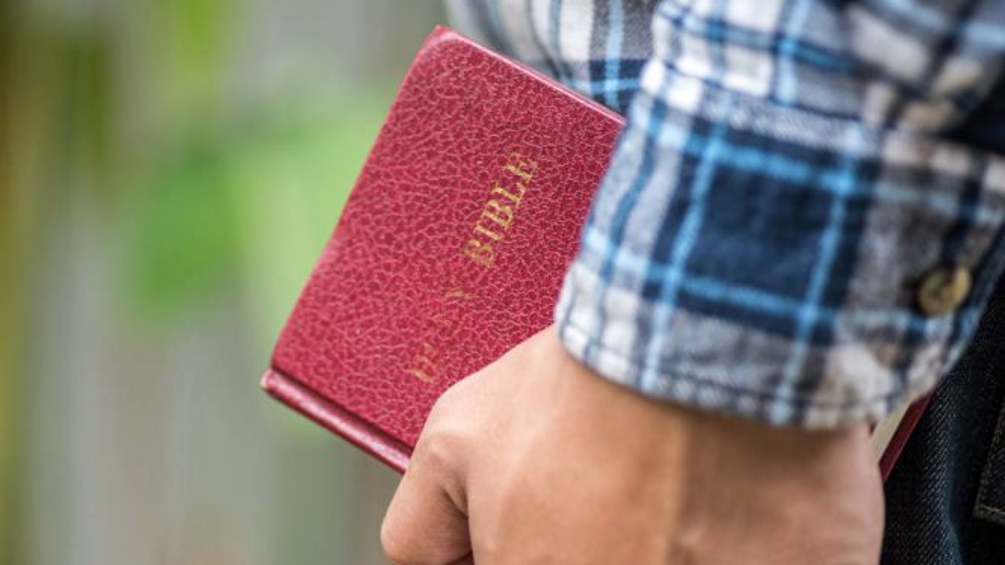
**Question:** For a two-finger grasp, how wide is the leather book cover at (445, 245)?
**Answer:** 9.5cm

